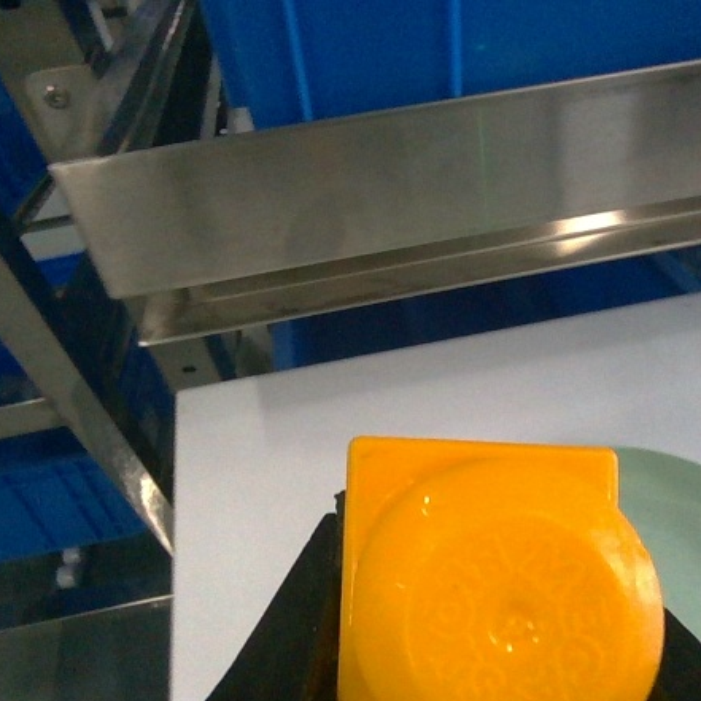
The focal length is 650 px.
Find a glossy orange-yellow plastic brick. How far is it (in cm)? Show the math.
Pixel: (501, 615)
Opposite edges: (343, 599), (662, 612)
Span in the image = √((662 − 343)² + (612 − 599)²) = 319 px
Physical span ≈ 3.3 cm
Distance = focal length × physical span / span in the image = 650 × 3.3 / 319 = 6.7 cm
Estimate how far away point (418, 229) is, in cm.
31.0
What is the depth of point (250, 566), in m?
0.336
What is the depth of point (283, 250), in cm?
30.7
